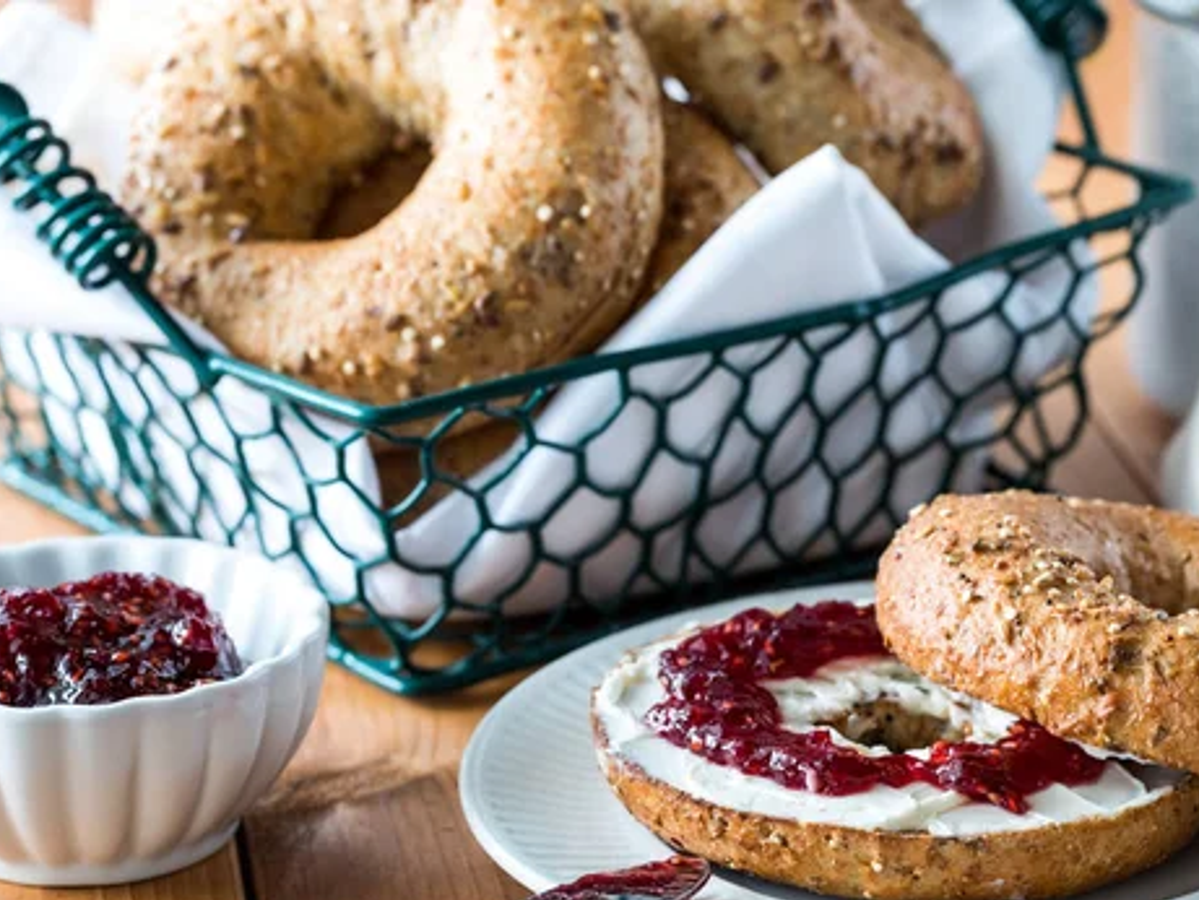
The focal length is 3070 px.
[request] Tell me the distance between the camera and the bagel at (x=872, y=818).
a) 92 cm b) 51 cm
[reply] b) 51 cm
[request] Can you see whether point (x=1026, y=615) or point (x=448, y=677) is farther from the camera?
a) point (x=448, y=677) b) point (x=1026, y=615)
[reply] a) point (x=448, y=677)
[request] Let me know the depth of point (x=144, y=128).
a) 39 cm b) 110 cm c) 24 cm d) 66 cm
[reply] d) 66 cm
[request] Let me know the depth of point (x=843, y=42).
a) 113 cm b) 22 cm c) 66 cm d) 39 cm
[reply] c) 66 cm
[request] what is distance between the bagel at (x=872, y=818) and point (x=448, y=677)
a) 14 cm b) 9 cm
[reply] a) 14 cm
